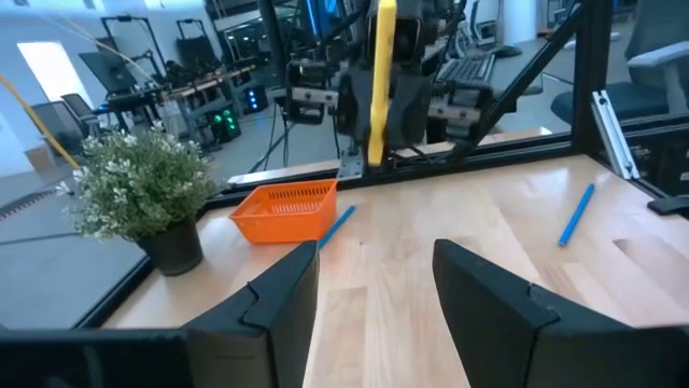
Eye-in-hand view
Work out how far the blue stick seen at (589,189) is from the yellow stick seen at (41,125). 1292 mm.
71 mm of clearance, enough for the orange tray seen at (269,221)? Nope.
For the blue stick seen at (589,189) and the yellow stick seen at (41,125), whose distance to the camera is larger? The yellow stick.
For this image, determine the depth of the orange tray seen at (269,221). 528 mm.
